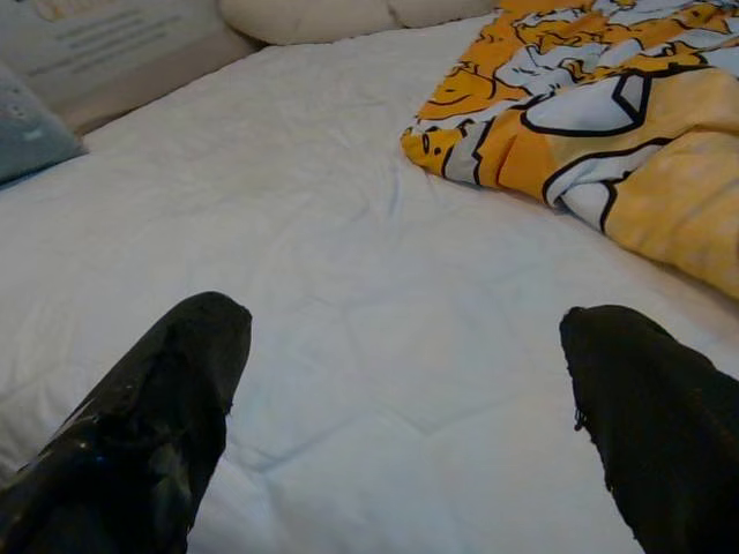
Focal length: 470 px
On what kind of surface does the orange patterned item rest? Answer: A white, sheet-like fabric surface
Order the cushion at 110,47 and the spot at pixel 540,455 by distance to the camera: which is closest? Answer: spot at pixel 540,455
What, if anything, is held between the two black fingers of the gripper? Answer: Nothing
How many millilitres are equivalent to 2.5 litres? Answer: There are 2500 millilitres in 2.5 litres.
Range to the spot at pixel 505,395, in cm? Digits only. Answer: 25.8
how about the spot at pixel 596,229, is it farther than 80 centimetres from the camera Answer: no
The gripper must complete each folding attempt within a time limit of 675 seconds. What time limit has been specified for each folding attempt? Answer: The specified time limit is 675 seconds per attempt.
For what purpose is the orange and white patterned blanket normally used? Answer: Covering a person for warmth
